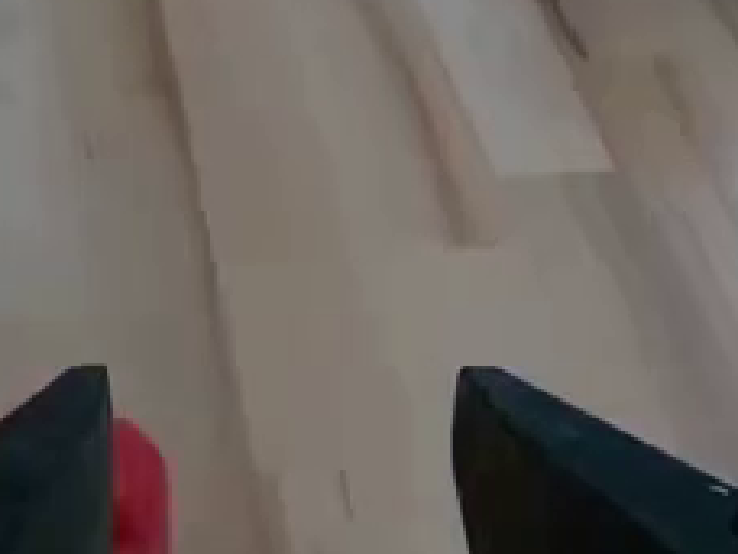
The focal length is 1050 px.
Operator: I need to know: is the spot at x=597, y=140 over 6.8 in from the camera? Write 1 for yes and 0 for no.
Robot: 1
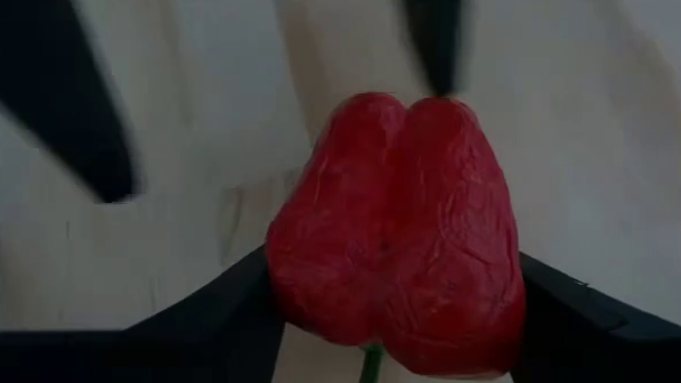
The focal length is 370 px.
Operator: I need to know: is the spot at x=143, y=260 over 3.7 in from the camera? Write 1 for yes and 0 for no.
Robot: 1
